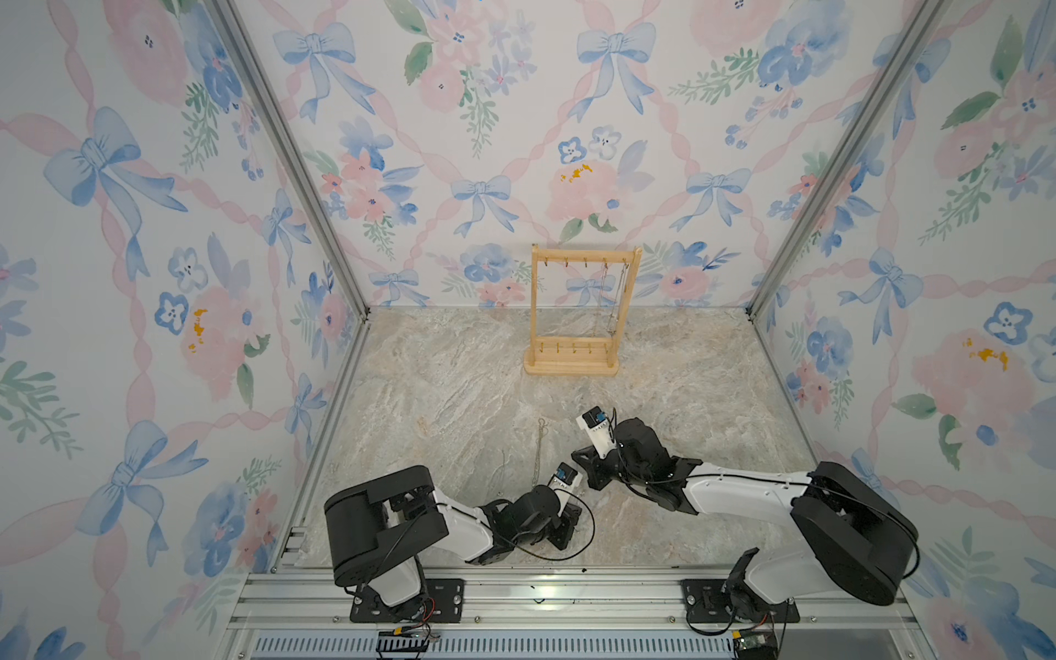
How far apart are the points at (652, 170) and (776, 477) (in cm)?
71.8
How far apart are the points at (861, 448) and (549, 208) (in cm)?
87.4
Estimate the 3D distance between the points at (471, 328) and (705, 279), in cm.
69.5
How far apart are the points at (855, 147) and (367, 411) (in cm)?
124.2
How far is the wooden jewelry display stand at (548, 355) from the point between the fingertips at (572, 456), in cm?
32.3
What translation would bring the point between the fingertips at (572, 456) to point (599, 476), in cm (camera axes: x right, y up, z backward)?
4.2, -1.3, 9.8
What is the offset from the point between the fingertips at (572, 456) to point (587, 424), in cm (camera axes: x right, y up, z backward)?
2.1, 8.3, 8.3
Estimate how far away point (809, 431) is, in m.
1.038
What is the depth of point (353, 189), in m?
0.973
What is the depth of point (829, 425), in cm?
94.4
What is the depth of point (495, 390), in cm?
105.6
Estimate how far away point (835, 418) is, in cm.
94.0
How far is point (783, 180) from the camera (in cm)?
95.6
